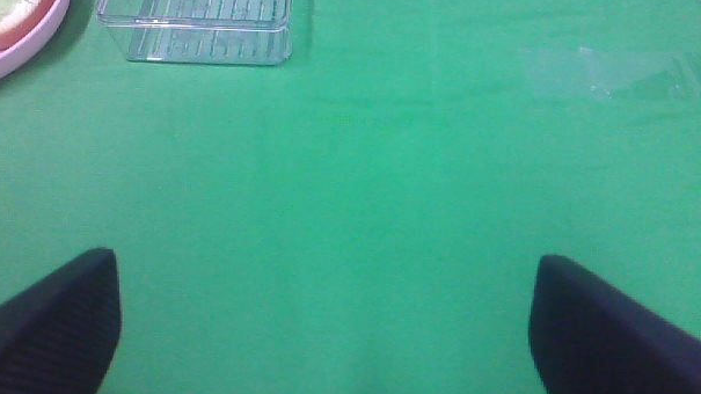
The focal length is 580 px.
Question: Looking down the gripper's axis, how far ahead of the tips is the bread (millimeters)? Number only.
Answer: 332

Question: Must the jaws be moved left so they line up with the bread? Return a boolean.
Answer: True

